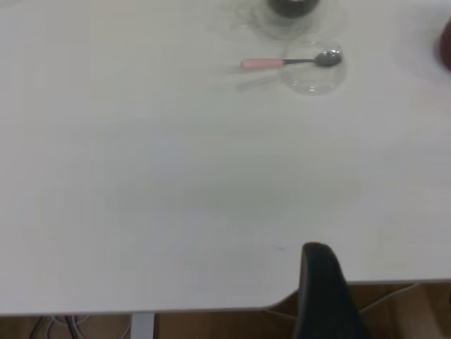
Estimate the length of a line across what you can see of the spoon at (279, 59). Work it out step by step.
Real span ≈ 13.3 cm
Edges: (241, 61), (341, 58)
Span in pixels = √((341 − 241)² + (61 − 58)²) = 100 px
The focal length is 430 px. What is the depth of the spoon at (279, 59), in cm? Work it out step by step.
Depth = focal length × real span / span in pixels = 430 × 13.3 / 100 = 57.2 cm
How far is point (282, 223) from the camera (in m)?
0.49
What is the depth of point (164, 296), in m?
0.45
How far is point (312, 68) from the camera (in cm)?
57.4
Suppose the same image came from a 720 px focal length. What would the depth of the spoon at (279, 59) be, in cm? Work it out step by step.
Depth = focal length × real span / span in pixels = 720 × 13.3 / 100 = 95.8 cm
